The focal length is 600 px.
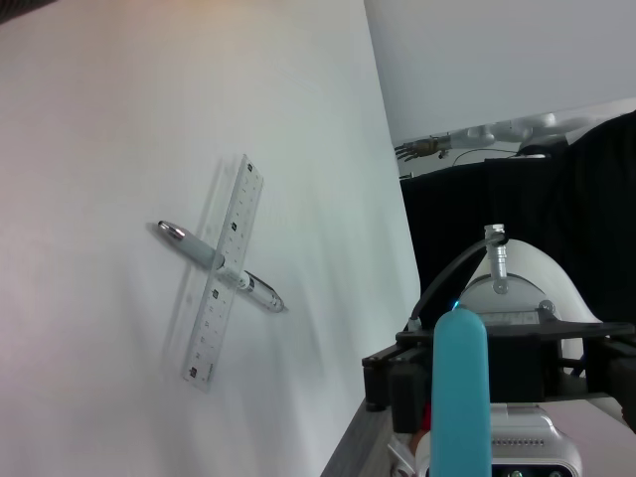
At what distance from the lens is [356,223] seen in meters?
0.613

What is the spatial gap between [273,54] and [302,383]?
0.265 meters

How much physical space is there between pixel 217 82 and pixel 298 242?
147 mm

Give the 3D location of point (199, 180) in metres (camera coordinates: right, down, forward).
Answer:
(-0.071, -0.038, 0.384)

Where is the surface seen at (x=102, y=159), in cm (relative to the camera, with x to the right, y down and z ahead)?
(-10.7, -4.2, 31.3)

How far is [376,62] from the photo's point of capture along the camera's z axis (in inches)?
29.95

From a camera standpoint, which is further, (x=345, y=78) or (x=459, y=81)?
(x=459, y=81)

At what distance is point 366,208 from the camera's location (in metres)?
0.644

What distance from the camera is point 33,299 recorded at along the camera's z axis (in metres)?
0.266

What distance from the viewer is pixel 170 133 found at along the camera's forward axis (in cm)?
36.4

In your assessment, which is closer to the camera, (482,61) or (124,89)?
(124,89)

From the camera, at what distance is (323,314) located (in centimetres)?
52.2

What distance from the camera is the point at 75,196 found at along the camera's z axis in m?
0.294

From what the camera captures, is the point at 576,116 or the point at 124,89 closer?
the point at 124,89

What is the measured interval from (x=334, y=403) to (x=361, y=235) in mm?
179

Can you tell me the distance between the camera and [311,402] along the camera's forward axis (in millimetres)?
486

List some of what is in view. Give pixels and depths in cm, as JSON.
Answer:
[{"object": "ruler", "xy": [233, 225], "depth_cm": 39.6}]

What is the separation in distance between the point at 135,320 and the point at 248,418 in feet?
0.407
